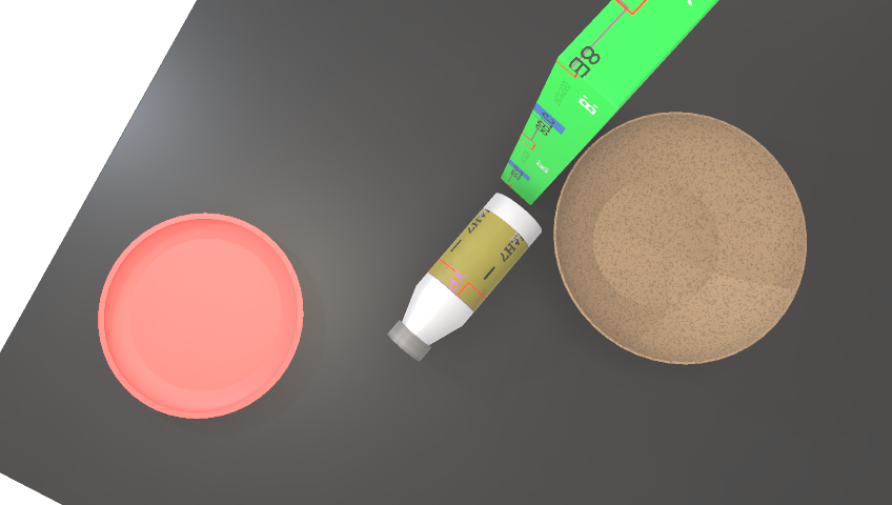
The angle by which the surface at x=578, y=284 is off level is 48°.
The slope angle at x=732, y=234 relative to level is 35°.
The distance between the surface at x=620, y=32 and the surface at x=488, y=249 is 192 mm.
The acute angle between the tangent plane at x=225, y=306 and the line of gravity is 90°.
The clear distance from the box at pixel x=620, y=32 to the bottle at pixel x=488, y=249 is 15 mm.
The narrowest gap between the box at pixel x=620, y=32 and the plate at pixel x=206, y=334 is 170 mm.
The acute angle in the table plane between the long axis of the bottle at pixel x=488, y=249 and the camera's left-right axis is 49°.
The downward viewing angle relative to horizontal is 85°.
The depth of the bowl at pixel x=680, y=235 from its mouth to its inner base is 44 mm.
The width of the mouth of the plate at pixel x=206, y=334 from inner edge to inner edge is 141 mm.
